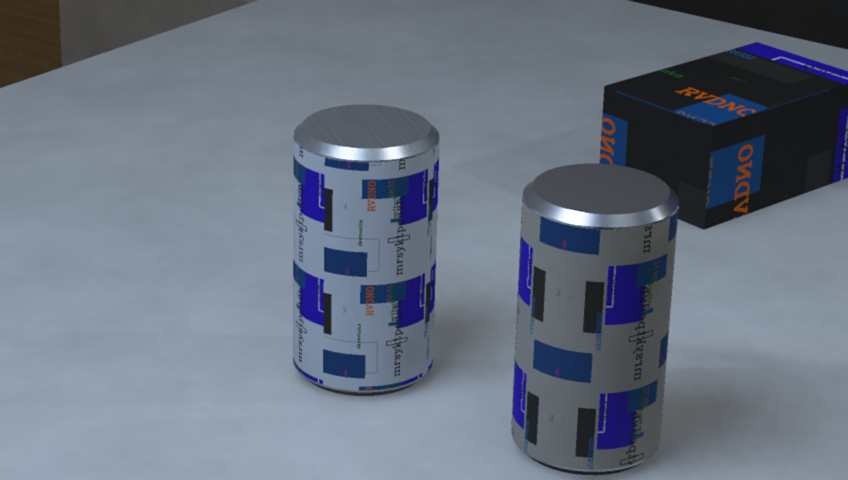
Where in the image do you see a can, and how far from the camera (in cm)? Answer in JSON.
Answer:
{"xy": [593, 317], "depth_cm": 89.2}

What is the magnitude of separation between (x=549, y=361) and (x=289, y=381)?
149mm

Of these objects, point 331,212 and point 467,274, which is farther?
point 467,274

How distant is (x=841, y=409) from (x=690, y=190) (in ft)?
0.735

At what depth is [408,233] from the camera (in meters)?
0.959

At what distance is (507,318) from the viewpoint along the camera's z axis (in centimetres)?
107.0

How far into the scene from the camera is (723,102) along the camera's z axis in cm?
119.0

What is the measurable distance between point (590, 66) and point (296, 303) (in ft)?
1.645

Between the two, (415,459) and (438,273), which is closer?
(415,459)

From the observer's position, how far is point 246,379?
1.001 m

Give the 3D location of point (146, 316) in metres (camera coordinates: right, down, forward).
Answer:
(-0.137, 0.038, 1.061)

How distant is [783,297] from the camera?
3.615ft

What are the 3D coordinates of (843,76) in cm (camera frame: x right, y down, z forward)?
(24.2, -9.4, 123.7)

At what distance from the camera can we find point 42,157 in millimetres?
1257

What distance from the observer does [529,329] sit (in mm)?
912

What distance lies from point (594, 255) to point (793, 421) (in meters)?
0.157

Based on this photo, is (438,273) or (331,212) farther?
(438,273)

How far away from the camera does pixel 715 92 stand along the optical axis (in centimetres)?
120.5
